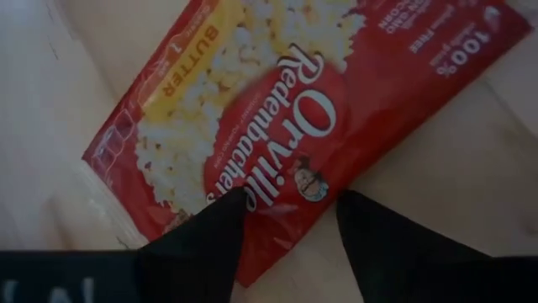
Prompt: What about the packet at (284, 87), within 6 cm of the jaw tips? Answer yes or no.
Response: yes

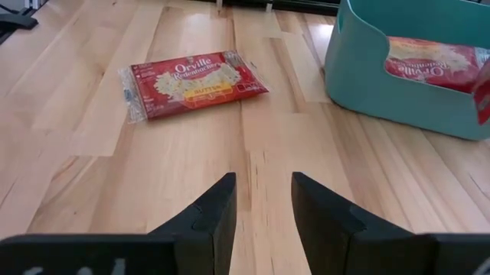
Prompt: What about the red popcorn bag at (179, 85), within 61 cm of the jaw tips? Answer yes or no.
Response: yes

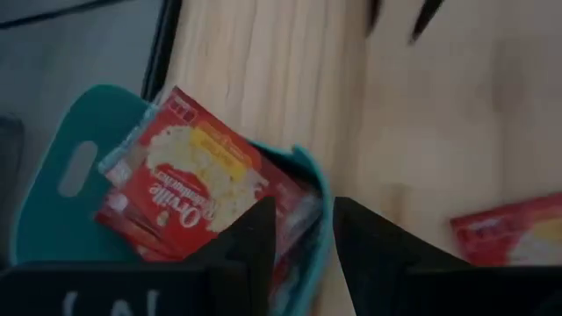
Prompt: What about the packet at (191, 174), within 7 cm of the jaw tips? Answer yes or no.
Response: no

